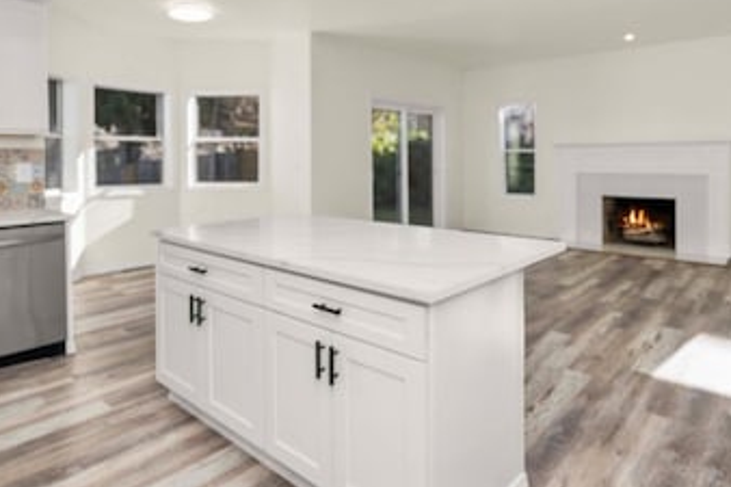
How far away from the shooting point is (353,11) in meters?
4.30

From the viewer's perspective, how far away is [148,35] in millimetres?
5313

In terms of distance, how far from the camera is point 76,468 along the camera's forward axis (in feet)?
7.41

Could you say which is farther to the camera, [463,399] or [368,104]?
[368,104]

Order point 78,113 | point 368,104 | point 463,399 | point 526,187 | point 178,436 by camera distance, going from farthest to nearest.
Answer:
point 526,187, point 368,104, point 78,113, point 178,436, point 463,399

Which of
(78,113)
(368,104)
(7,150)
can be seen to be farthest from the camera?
(368,104)

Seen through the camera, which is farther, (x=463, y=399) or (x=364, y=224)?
(x=364, y=224)

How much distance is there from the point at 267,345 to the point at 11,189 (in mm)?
2647

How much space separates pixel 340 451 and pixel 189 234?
3.95ft

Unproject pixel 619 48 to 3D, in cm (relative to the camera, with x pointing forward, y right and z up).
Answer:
(608, 316, 245)

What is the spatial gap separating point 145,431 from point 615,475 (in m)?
2.04

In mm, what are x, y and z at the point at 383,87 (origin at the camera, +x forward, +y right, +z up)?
(6114, 229, 1964)

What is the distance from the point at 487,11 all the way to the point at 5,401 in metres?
4.48

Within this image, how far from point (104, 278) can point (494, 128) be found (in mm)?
5394

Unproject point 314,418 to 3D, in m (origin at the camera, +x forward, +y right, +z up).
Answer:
(1.92, -0.18, -0.59)

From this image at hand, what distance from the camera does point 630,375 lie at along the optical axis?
120 inches

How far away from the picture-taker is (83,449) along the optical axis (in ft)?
7.83

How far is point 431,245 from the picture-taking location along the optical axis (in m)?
2.10

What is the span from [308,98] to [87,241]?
2678 millimetres

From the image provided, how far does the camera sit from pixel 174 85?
5679 mm

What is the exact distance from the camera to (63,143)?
4.96m

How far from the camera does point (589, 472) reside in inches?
87.6

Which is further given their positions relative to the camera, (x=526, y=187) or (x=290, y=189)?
(x=526, y=187)
